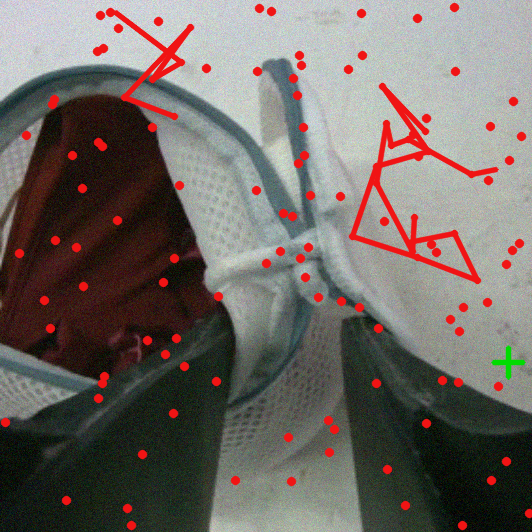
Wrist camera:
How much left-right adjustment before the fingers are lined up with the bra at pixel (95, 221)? left by 8.7 cm
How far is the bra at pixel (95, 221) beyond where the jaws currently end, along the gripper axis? around 7.3 cm
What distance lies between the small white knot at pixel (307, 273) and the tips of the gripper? around 2.6 cm
